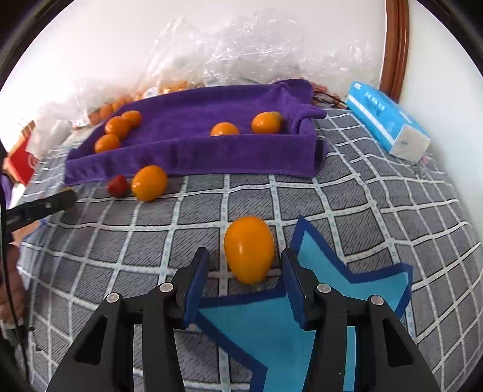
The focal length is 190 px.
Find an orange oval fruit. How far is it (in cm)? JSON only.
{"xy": [249, 253], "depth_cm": 10.0}
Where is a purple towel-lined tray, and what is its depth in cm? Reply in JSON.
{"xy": [193, 150], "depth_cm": 16.4}
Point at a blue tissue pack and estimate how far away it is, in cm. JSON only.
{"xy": [389, 127], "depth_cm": 18.1}
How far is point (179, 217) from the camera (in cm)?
14.8
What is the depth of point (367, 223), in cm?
12.7
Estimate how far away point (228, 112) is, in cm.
27.1
